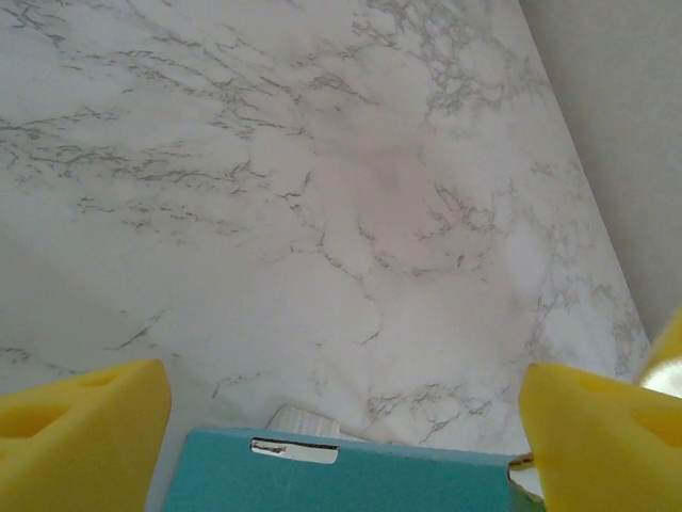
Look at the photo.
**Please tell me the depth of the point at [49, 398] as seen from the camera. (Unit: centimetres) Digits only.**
7.3

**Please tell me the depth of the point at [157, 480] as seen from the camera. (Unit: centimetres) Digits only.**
15.2

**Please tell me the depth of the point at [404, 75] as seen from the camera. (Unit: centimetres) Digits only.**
34.3

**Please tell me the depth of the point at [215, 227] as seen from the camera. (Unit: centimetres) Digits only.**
19.4

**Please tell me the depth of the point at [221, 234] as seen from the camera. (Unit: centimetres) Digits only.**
19.5

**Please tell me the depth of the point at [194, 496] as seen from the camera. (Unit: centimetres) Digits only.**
14.3

